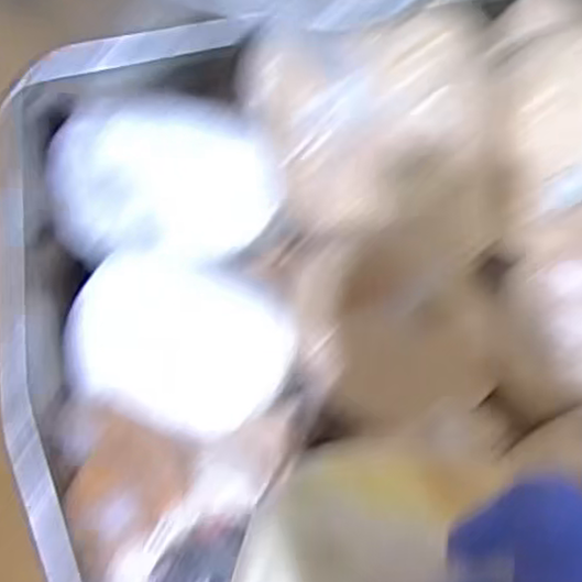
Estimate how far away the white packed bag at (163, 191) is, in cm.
88.4
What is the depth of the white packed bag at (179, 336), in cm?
87.1
